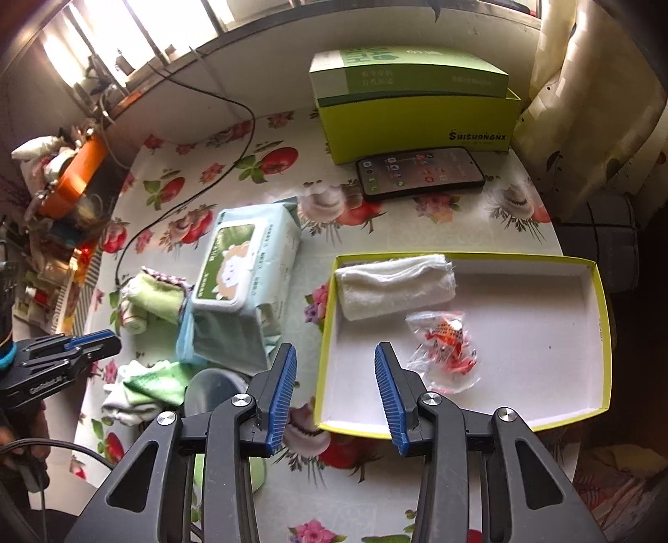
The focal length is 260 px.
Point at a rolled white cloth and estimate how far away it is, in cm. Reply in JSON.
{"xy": [395, 284], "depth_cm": 21.7}
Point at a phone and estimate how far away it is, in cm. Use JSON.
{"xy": [420, 171], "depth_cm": 28.9}
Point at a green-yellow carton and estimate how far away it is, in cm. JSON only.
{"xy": [418, 113], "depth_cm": 25.4}
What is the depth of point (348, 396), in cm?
21.4
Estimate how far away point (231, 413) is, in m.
0.07
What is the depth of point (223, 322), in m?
0.21
